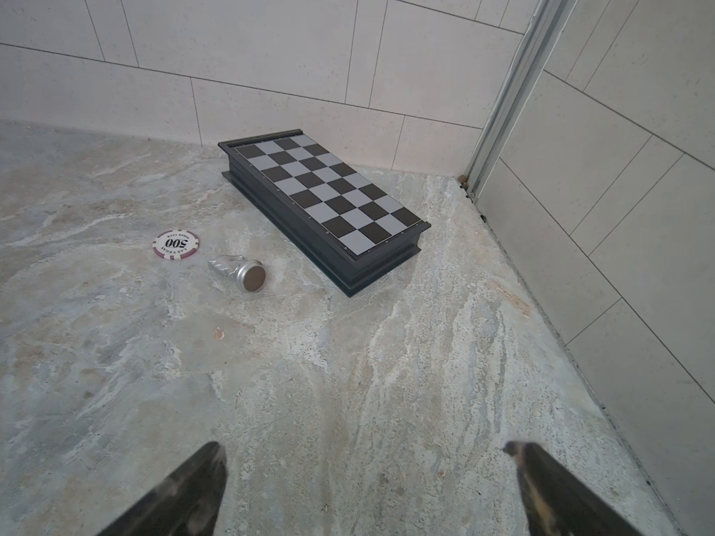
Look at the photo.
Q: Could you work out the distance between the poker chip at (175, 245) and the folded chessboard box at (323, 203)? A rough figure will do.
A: Around 15cm.
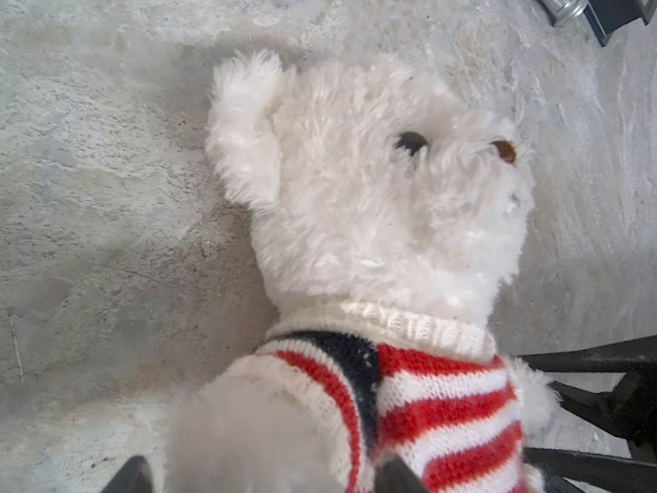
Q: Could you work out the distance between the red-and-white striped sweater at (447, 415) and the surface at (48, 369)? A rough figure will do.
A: Around 15cm.
